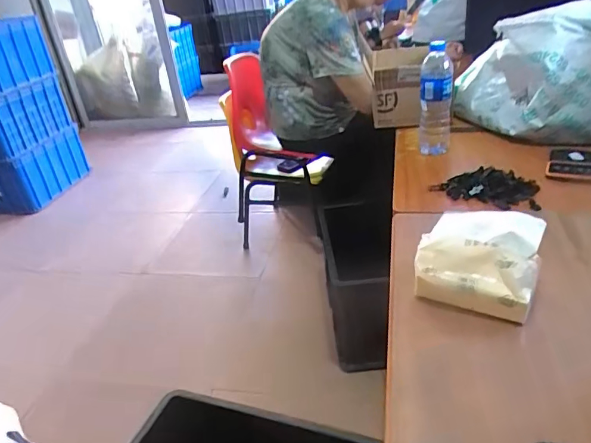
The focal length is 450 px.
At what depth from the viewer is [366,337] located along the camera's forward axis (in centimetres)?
125.5

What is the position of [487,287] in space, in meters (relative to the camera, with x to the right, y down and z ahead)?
(0.235, 0.081, 0.555)

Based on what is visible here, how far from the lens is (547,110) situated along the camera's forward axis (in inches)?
39.93

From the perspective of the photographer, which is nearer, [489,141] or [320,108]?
[489,141]

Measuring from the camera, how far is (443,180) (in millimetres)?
920

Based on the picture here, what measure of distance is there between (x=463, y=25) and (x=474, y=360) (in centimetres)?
228.8

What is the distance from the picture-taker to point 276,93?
1.710 metres

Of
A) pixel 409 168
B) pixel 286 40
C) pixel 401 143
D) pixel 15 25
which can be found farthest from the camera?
pixel 15 25

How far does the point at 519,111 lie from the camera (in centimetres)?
110.4

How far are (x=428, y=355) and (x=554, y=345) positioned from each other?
14.3 centimetres

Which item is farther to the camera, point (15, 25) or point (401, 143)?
point (15, 25)

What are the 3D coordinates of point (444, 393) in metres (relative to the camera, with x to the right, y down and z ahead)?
(0.158, 0.183, 0.483)

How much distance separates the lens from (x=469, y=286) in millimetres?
561

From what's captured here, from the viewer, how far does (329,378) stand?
1.236m

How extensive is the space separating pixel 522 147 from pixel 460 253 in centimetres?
61.0

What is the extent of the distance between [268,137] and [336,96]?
33.0 centimetres

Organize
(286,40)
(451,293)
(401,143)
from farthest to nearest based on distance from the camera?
(286,40) → (401,143) → (451,293)

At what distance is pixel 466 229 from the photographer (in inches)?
23.39

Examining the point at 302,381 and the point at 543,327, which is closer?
the point at 543,327

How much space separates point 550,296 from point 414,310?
173mm

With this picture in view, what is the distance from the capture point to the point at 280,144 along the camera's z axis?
1656 millimetres

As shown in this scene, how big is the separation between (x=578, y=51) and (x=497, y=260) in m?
0.755

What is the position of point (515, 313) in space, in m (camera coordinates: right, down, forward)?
(0.263, 0.110, 0.543)
